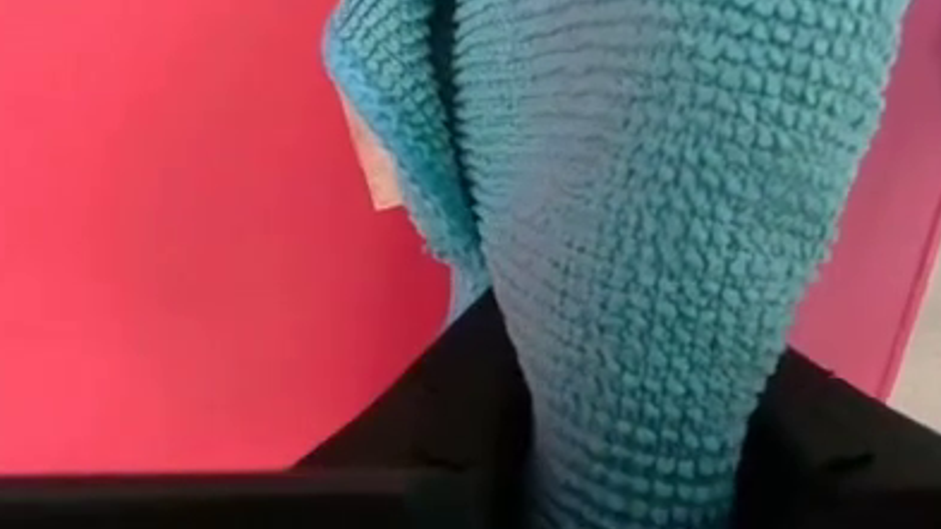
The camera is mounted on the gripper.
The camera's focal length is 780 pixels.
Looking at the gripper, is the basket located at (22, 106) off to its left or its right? Left.
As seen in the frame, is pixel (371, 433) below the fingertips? Yes.
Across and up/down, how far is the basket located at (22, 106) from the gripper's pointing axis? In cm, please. Left by 9.0 cm, then up by 2.4 cm.
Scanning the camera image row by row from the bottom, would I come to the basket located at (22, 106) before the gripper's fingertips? No.
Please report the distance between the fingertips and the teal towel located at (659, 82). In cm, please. 5.1 cm.
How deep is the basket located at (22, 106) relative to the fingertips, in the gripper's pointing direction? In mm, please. 26 mm.
